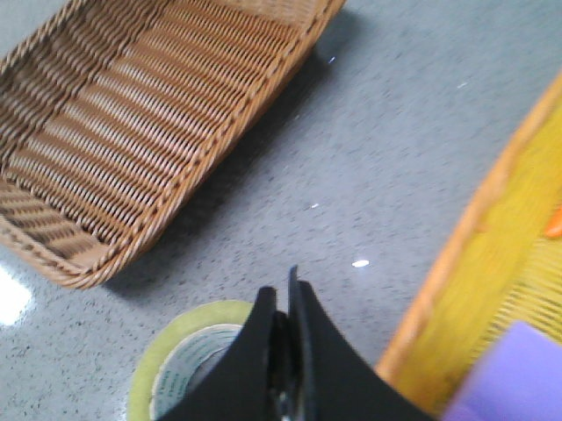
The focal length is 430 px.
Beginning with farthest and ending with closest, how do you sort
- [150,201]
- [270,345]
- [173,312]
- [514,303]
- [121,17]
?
[121,17]
[150,201]
[173,312]
[514,303]
[270,345]

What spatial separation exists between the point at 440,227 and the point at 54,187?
31.9 cm

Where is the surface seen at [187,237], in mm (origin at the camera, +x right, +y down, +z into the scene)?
(-78, 29, 348)

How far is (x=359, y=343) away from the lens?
0.288 metres

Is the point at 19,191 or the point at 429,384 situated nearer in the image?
the point at 429,384

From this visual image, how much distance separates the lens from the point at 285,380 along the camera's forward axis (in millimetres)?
102

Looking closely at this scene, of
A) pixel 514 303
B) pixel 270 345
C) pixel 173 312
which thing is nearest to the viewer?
pixel 270 345

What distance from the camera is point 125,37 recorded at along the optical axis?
17.73 inches

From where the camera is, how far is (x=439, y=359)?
0.231 metres

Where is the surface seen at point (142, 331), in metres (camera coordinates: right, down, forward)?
(-0.103, 0.095, 0.316)

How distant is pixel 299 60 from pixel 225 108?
0.088 metres

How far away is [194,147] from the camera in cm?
37.3

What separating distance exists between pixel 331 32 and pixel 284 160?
157 millimetres

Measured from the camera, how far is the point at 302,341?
0.278 ft

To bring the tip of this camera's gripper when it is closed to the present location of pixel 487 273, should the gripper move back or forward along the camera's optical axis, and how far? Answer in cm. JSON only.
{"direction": "forward", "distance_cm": 13.6}

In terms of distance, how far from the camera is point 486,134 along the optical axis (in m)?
0.349

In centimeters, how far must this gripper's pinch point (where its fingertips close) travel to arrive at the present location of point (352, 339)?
18.8

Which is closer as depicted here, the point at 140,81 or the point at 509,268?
the point at 509,268

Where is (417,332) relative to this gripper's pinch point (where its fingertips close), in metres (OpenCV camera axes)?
(0.067, 0.035, 0.101)

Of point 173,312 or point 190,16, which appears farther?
point 190,16

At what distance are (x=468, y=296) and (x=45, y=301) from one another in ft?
1.013

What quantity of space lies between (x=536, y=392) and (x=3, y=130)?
1.455ft

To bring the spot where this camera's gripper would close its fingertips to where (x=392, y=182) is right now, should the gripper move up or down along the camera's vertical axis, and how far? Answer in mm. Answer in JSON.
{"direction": "up", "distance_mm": 47}

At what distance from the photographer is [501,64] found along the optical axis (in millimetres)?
380

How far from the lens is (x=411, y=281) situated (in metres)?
0.301

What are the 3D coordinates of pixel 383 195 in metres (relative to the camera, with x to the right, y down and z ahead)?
(0.078, -0.005, 0.338)

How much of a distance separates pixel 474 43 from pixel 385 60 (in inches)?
3.15
